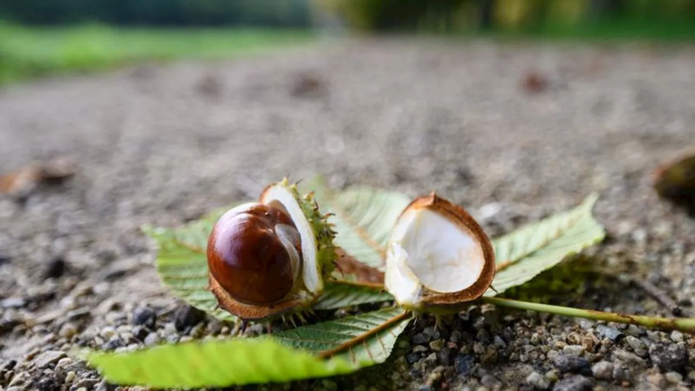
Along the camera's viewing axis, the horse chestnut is 10.5 inches out.
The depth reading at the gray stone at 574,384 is 10.4 inches.
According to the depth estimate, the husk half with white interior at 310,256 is 11.0 inches from the camera.
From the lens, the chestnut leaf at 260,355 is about 9.0 inches away.
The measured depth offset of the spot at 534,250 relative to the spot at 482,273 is 1.7 inches.
